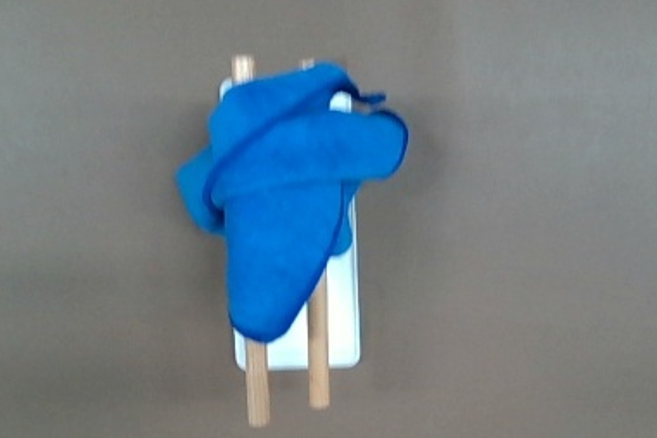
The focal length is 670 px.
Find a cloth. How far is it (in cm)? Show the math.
Pixel: (282, 168)
Endpoints: (226, 267), (346, 73)
Span in the image = √((346 - 226)² + (267 - 73)²) = 228 px
Real span ≈ 15.2 cm
Distance = focal length × real span / span in the image = 670 × 15.2 / 228 = 44.7 cm
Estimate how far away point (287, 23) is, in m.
0.540
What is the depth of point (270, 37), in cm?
54.1
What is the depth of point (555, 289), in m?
0.573
